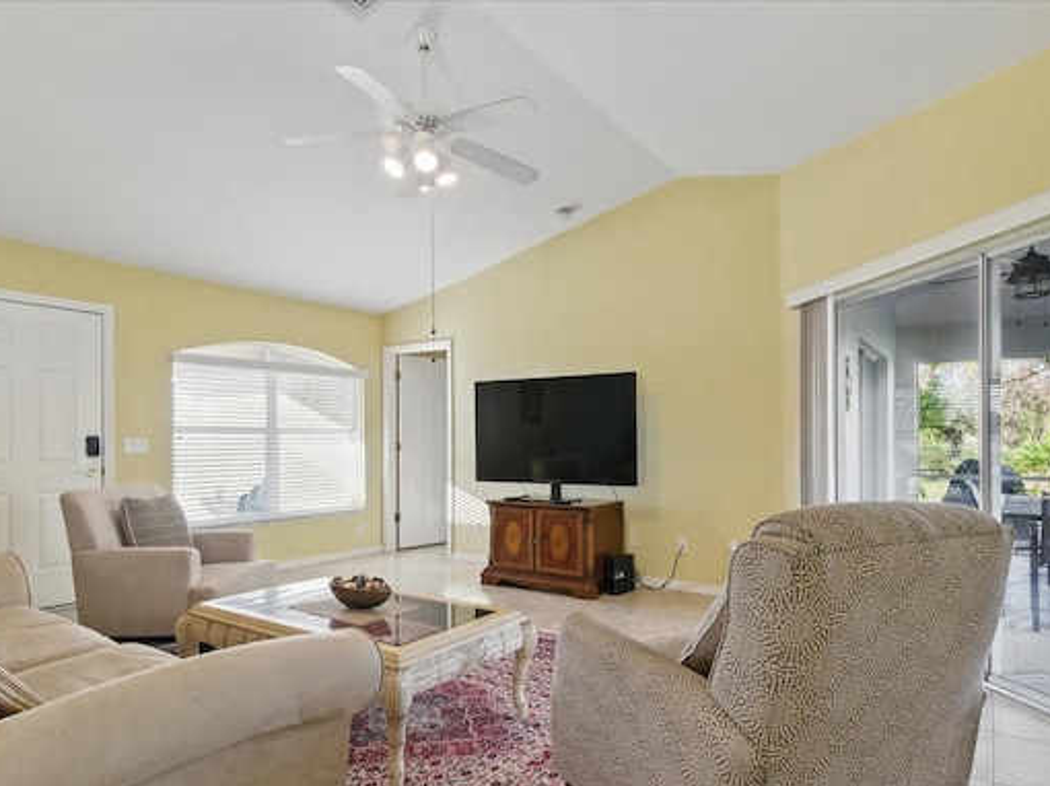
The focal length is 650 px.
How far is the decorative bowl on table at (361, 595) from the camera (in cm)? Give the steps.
Edge pixels: (330, 592), (393, 592)
True span ≈ 24.7 cm
Span in pixels = 393 − 330 = 63 px
Depth = focal length × true span / span in pixels = 650 × 24.7 / 63 = 254.8 cm
